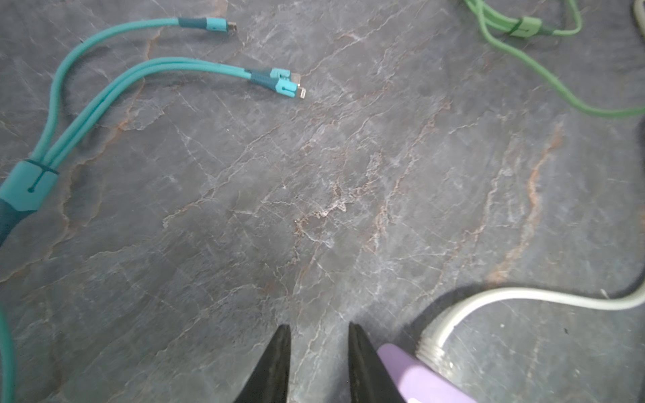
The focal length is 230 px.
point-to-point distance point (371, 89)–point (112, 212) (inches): 7.6
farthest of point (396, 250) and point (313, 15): point (313, 15)
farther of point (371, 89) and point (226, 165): point (371, 89)
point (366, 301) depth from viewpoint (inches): 5.7
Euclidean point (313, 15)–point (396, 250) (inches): 7.4
